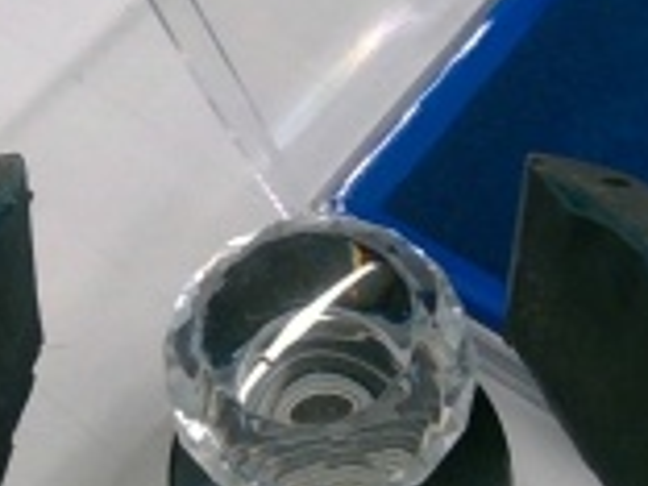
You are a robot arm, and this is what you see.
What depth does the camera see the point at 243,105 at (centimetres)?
About 20.0cm
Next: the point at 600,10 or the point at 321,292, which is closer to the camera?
The point at 321,292
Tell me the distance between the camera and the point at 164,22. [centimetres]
About 21.4cm
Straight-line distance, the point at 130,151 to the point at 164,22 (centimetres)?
About 3.7cm
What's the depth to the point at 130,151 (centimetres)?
About 19.6cm
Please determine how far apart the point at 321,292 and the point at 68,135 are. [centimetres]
About 11.1cm
